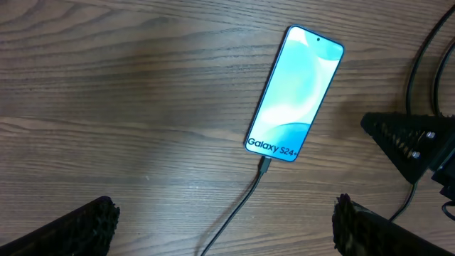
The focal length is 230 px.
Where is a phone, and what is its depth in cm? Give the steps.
Location: (310, 55)
Edges: (266, 155), (318, 34)
Apparent span = sqrt((318 - 266)**2 + (155 - 34)**2) = 132 px
Actual span ~ 16.1 cm
Distance from the camera = focal length * actual span / apparent span = 230 * 16.1 / 132 = 28.1 cm
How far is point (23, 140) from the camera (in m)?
0.264
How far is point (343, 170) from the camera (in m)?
0.343
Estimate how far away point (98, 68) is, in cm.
25.3
